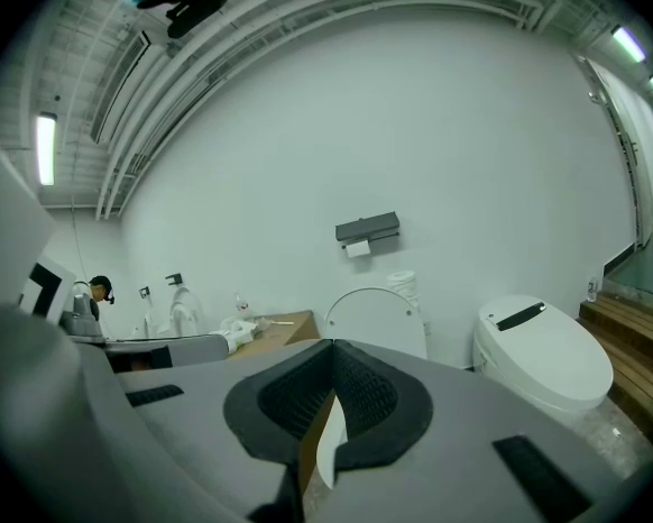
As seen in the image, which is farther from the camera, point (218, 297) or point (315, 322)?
point (218, 297)

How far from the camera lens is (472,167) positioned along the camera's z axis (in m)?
0.589

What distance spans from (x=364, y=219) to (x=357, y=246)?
0.137m

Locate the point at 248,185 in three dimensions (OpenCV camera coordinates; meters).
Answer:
(-0.484, -0.463, 0.946)

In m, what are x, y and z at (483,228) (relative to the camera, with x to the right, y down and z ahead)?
(0.753, -0.156, 0.628)

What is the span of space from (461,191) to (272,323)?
120.9cm

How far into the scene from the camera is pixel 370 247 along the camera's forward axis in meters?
0.808

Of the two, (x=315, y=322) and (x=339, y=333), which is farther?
(x=315, y=322)

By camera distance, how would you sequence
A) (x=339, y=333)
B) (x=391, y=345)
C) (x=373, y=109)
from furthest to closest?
(x=373, y=109) → (x=339, y=333) → (x=391, y=345)

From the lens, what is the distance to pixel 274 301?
40.55 inches

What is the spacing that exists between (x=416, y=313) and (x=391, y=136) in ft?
2.633

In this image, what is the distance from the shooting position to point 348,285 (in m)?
0.875

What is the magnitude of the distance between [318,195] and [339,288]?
49.9 centimetres

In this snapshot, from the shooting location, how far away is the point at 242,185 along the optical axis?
95.9cm

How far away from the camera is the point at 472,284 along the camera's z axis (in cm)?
68.4

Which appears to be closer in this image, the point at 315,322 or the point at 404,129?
the point at 404,129

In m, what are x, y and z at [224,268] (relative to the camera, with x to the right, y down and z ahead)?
(-0.722, 0.055, 1.115)

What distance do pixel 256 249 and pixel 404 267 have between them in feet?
2.775

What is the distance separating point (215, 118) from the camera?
95.5 cm

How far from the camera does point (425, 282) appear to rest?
75.7 cm

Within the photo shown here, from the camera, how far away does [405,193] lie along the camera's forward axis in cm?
71.5

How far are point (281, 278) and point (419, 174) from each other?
920mm

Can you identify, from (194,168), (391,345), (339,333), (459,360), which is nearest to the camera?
(391,345)
